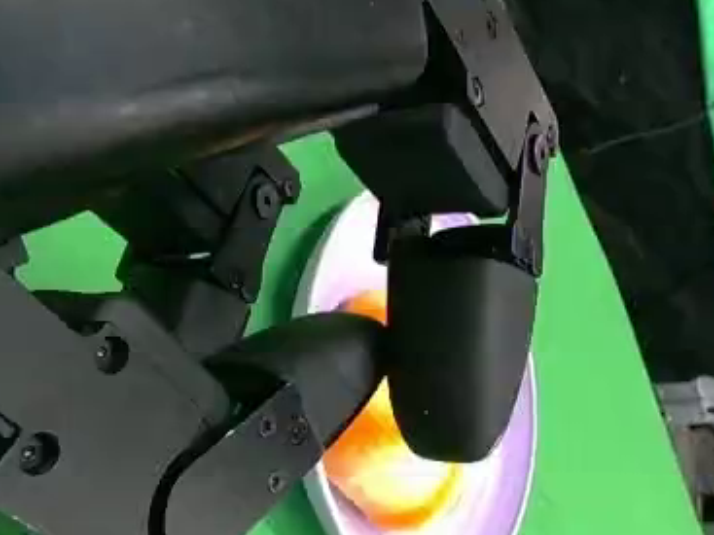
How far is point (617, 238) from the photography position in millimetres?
969

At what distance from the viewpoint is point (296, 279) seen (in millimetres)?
319

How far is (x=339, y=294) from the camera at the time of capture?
332mm

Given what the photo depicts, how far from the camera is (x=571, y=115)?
91.0cm

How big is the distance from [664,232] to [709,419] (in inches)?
12.04

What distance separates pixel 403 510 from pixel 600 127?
0.710 m

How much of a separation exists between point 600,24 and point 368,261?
62.0 cm

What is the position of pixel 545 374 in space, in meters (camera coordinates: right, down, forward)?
(0.125, 0.071, 0.499)

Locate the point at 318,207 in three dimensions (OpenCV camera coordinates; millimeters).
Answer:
(-16, -26, 339)

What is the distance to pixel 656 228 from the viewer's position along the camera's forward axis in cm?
93.7

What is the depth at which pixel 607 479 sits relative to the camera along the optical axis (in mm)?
550

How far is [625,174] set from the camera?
3.012 ft

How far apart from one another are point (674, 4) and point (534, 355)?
516 mm

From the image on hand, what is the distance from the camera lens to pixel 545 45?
2.897 ft

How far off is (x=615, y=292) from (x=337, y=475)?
1.396 feet

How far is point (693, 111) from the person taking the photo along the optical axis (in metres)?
0.845

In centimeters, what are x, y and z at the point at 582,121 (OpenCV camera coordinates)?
(27.2, -17.7, 90.7)

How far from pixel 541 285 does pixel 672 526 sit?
29.7cm
